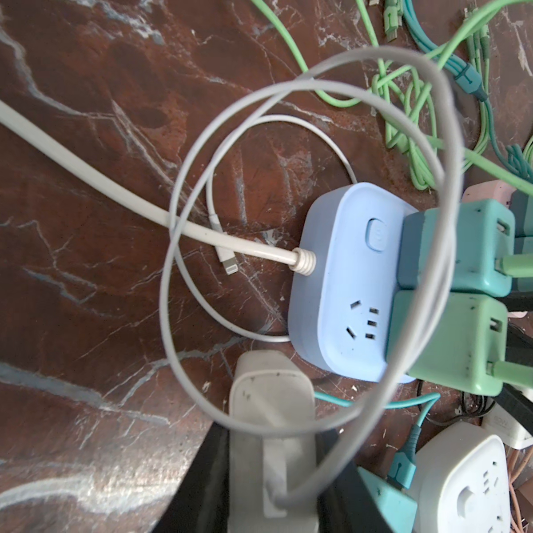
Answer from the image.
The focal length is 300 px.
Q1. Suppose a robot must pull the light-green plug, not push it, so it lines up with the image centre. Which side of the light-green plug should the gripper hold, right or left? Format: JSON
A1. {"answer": "left"}

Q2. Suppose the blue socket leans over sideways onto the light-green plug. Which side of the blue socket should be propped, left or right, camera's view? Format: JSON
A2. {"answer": "right"}

